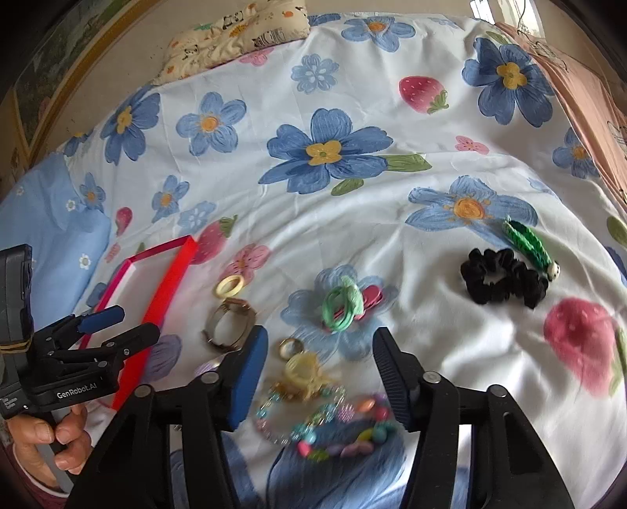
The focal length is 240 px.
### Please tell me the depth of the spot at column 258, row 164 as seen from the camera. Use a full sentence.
The spot at column 258, row 164 has a depth from the camera of 51.3 cm.

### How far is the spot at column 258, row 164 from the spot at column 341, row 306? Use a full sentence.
distance from the spot at column 258, row 164 to the spot at column 341, row 306 is roughly 44.1 cm

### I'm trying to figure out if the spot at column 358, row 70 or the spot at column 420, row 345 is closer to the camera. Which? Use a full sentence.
Of the two, the spot at column 358, row 70 and the spot at column 420, row 345, the one nearest the camera is the spot at column 420, row 345.

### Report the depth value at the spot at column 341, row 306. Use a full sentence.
The camera sees the spot at column 341, row 306 at a depth of 20.8 cm.

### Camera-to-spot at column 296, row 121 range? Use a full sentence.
The spot at column 296, row 121 appears at a camera distance of 47.6 cm.

